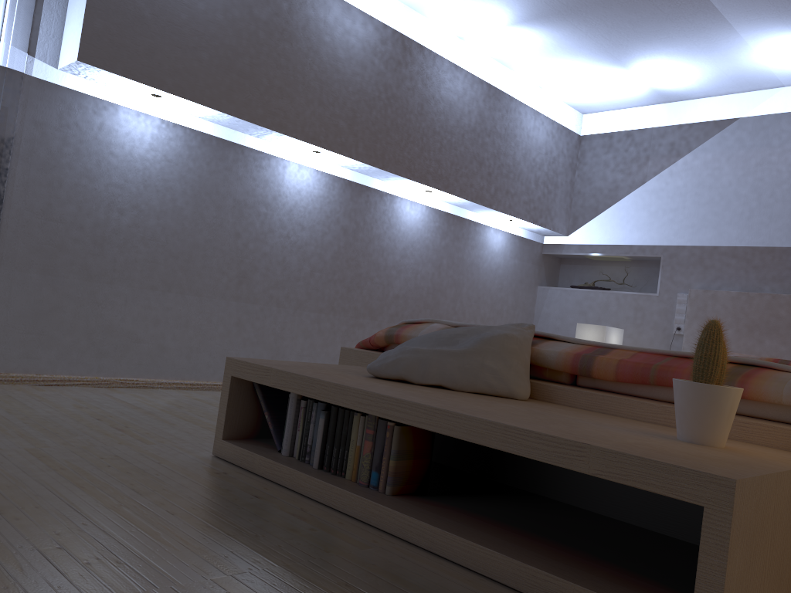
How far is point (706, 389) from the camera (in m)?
1.44
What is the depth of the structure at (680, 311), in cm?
481.9
